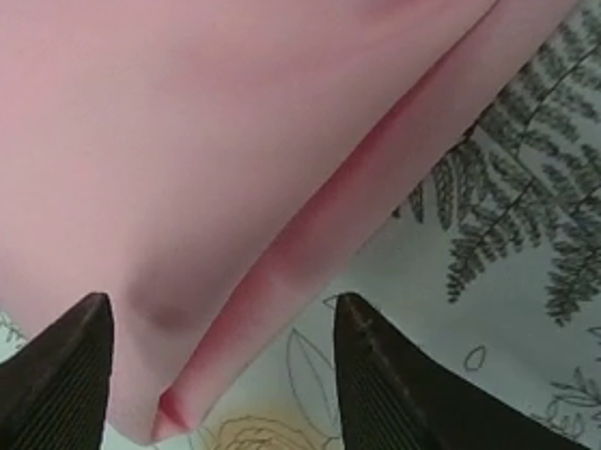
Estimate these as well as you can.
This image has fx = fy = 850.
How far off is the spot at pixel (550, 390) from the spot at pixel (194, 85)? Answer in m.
Looks like 0.084 metres.
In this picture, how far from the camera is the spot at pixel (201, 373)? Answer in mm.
Looks like 174 millimetres.
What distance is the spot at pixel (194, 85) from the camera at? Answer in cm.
Depth: 15.1 centimetres.
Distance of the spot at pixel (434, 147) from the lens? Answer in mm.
Depth: 146 millimetres.
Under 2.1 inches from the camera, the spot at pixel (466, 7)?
no
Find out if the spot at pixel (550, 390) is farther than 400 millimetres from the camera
no
